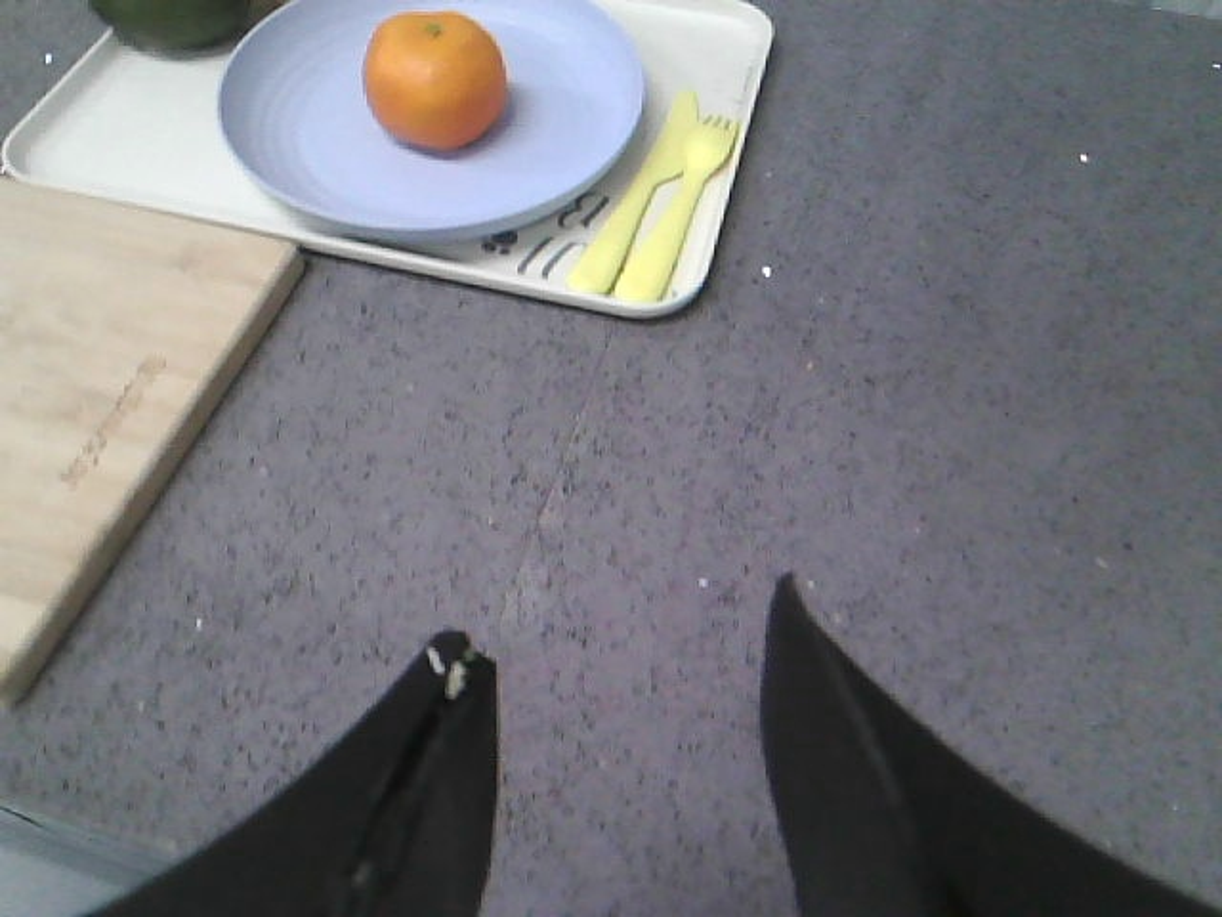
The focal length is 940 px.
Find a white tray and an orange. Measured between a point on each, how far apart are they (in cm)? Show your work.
White tray: at (736, 115), depth: about 53.8 cm
Orange: at (436, 79), depth: about 46.4 cm
Offset across the image: about 15.8 cm
Depth offset = 53.8 - 46.4 = 7.4 cm
Total distance = sqrt(offset across the image^2 + depth offset^2) = sqrt(15.8^2 + 7.4^2) = 17.4 cm
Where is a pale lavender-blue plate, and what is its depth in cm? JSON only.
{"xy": [545, 134], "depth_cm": 52.8}
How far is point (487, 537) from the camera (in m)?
0.38
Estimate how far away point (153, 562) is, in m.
0.38
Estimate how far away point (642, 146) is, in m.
0.52
